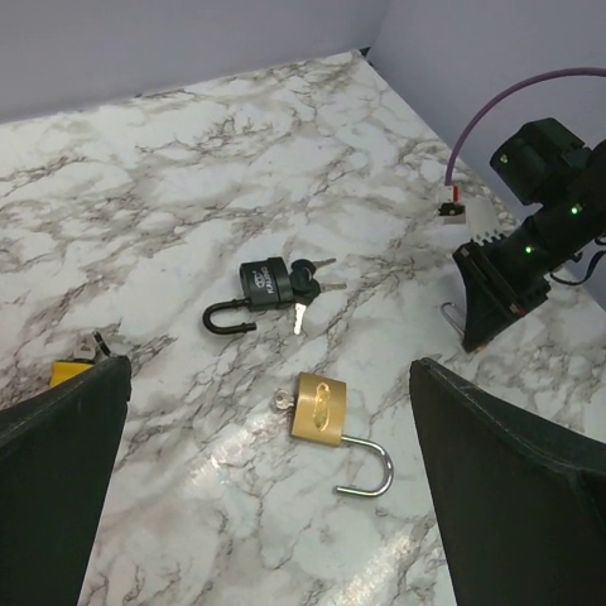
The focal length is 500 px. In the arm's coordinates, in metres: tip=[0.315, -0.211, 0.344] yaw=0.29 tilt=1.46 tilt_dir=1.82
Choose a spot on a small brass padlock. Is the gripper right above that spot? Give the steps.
Small brass padlock: at (318, 404)
Spot straight below the gripper: (174, 535)
Offset right in the picture ~ 0.125 m
Offset up in the picture ~ 0.121 m
Picture right, in the arm's axes = (cos(yaw), sin(yaw)) = (cos(0.29), sin(0.29)) = (0.958, 0.286)
Picture up, in the arm's axes = (-sin(yaw), cos(yaw)) = (-0.286, 0.958)
Move = offset right * picture right + offset up * picture up = 0.125 * (0.958, 0.286) + 0.121 * (-0.286, 0.958) = (0.085, 0.152) m
Goal = tip + move = (0.315, -0.211) + (0.085, 0.152) = (0.400, -0.059) m
Distance to move = sqrt(0.085**2 + 0.152**2) = 0.174 m
Lined up (within 0.02 m)? 0.174 >= 0.02, so no
